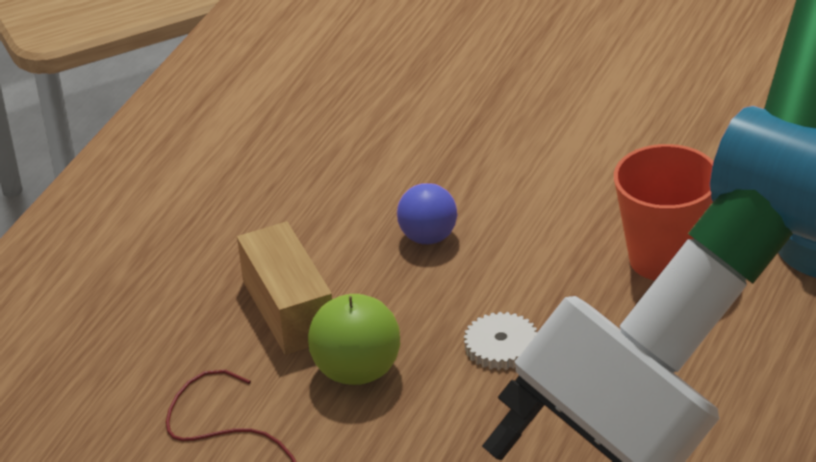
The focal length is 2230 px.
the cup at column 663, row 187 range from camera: 1.8 metres
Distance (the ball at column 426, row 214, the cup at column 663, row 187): 0.2 metres
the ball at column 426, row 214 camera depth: 1.8 metres
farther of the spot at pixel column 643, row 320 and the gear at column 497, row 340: The gear at column 497, row 340
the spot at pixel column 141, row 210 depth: 1.9 metres
